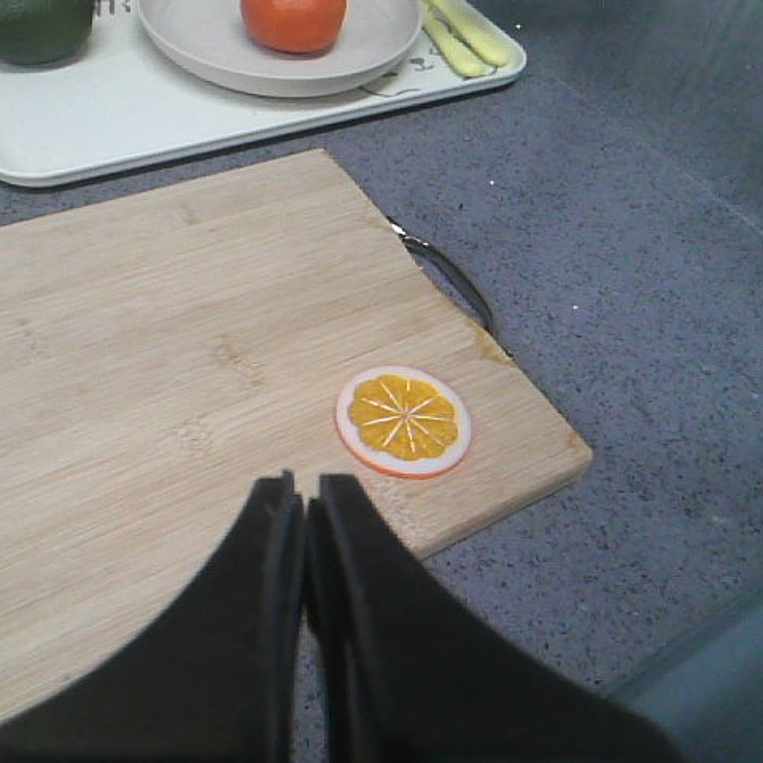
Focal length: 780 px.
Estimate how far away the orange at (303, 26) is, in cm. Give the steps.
True size ≈ 6.3 cm
Endpoints: (247, 26), (340, 26)
Size in pixels = 340 − 247 = 93 px
Depth = focal length × true size ÷ size in pixels = 780 × 6.3 ÷ 93 = 52.8 cm
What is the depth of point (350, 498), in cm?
11.3
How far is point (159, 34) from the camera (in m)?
0.53
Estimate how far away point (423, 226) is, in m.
0.44
